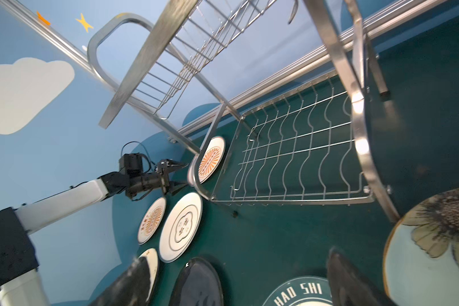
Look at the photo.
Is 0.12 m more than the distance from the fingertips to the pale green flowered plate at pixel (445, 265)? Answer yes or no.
No
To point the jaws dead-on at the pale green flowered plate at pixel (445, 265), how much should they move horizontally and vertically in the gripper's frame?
Right: 0.221 m, down: 0.094 m
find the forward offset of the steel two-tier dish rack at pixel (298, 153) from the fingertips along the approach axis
Roughly 0.320 m
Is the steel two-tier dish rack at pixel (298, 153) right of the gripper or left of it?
Right
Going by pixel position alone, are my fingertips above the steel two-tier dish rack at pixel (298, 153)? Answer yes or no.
No
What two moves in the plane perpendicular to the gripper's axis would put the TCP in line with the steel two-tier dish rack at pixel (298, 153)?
Right: 0.144 m, down: 0.089 m
